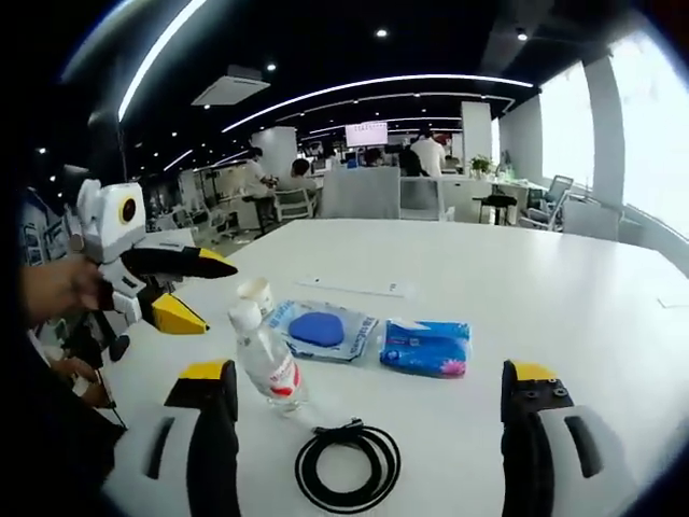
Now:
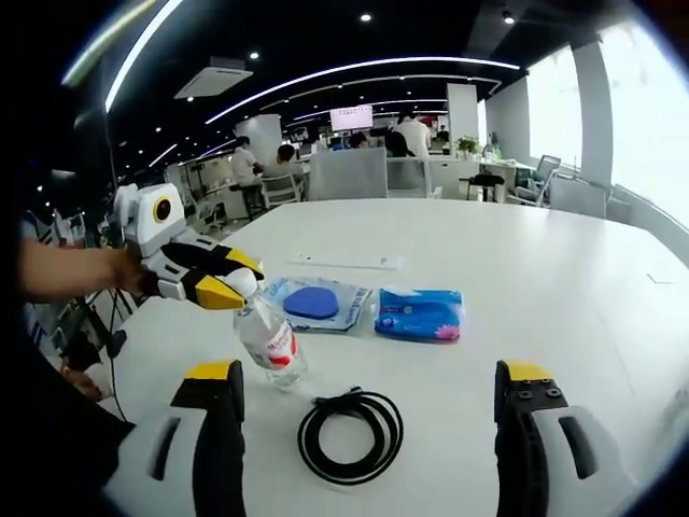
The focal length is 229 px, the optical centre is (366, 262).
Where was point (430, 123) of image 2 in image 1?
[444, 141]
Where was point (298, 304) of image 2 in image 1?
[304, 329]
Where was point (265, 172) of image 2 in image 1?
[278, 185]
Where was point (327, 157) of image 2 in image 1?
[340, 175]
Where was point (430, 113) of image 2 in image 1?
[444, 131]
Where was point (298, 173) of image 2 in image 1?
[311, 188]
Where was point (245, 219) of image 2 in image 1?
[257, 230]
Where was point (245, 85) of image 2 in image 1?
[262, 96]
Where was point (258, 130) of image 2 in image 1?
[274, 142]
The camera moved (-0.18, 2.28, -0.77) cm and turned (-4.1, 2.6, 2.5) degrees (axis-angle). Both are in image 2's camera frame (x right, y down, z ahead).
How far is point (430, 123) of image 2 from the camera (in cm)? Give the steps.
Same point in image 1: (444, 141)
Lens distortion: too large to triangulate
Depth ≈ 475.0 cm
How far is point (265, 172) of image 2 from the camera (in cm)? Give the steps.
Same point in image 1: (278, 185)
Lens distortion: too large to triangulate
Depth ≈ 260.8 cm
